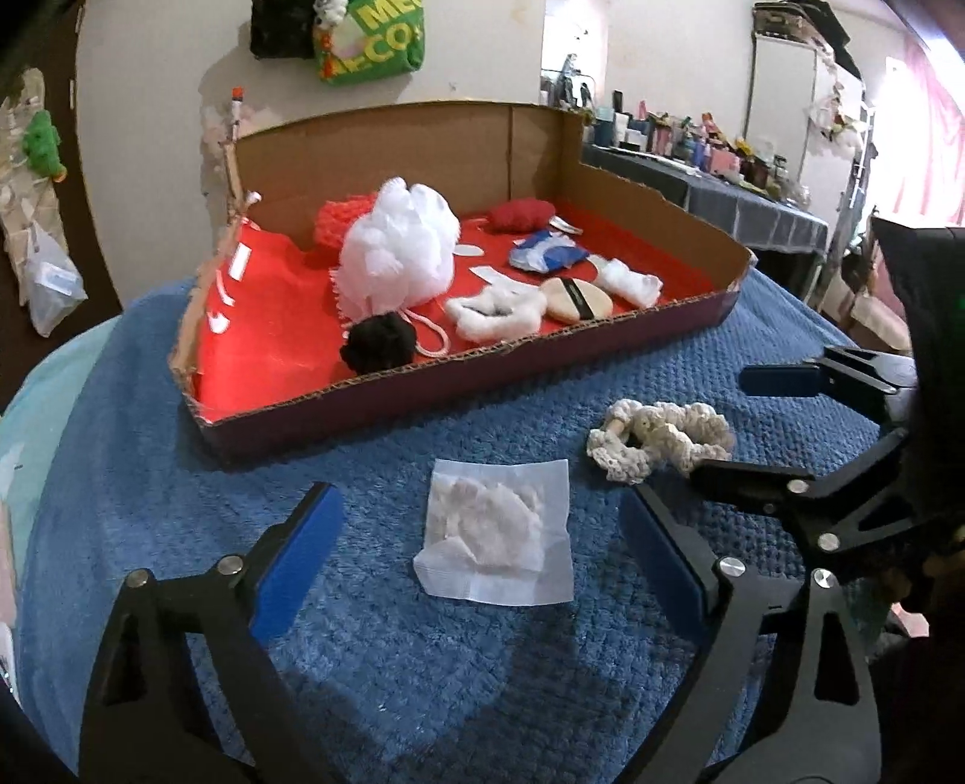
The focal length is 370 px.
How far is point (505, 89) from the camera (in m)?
0.99
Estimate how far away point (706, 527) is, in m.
0.13
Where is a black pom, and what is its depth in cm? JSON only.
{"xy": [377, 344], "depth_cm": 17.5}
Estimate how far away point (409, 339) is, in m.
0.19
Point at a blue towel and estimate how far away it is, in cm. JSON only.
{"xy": [423, 664], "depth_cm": 9.8}
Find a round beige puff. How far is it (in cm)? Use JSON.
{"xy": [576, 299], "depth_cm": 24.0}
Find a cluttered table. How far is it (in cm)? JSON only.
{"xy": [724, 199], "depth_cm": 77.2}
